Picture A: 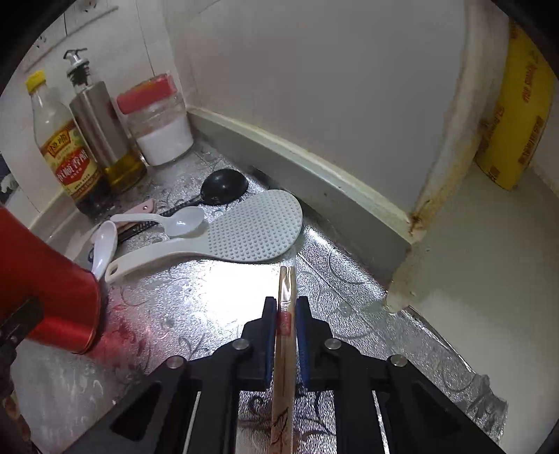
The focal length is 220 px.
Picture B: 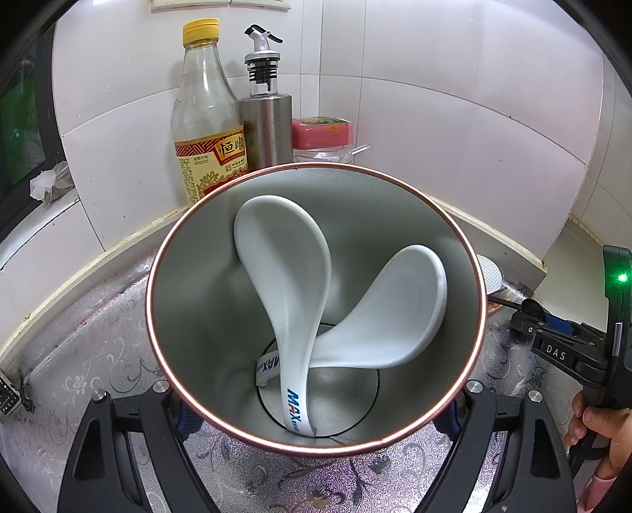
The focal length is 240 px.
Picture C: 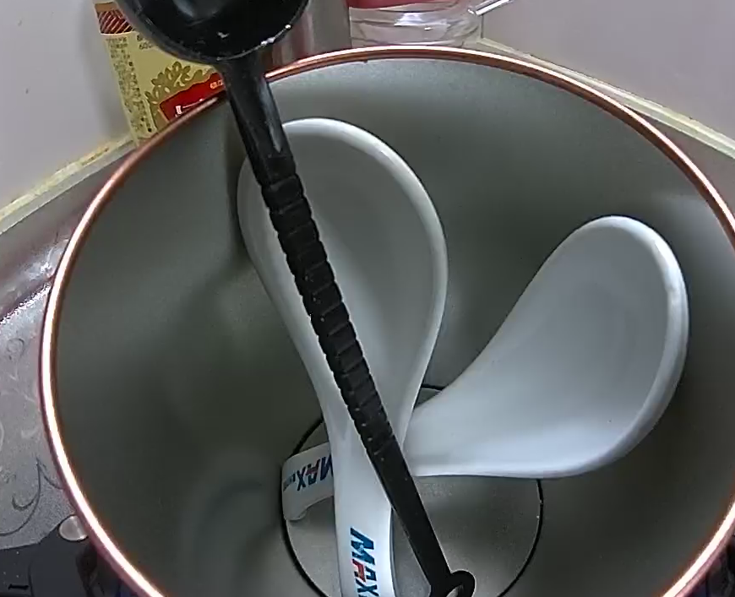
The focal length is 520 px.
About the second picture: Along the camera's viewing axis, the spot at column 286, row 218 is 8.1 cm out.
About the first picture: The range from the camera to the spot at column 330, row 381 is 6.5 cm.
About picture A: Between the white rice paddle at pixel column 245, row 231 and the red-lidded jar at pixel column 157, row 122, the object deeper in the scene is the red-lidded jar.
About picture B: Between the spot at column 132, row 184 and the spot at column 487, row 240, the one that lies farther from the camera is the spot at column 487, row 240.
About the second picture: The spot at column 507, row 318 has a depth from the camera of 20.7 cm.
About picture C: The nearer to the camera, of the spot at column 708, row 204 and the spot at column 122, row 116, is the spot at column 708, row 204.
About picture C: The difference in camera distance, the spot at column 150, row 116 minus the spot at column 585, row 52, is -8.4 cm.
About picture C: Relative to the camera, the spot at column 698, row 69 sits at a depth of 23.2 cm.
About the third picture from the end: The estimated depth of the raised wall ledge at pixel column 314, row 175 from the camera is 14.1 cm.
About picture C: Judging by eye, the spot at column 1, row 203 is 22.4 cm from the camera.
